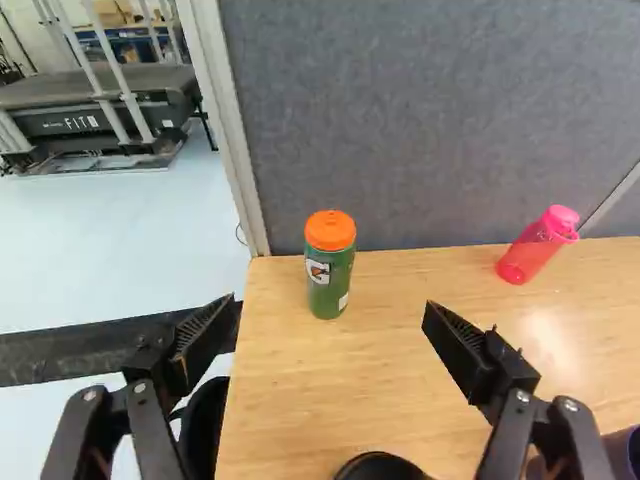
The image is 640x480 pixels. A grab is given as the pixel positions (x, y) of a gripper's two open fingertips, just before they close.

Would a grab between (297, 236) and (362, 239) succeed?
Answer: Yes

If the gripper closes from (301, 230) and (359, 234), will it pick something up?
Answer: Yes

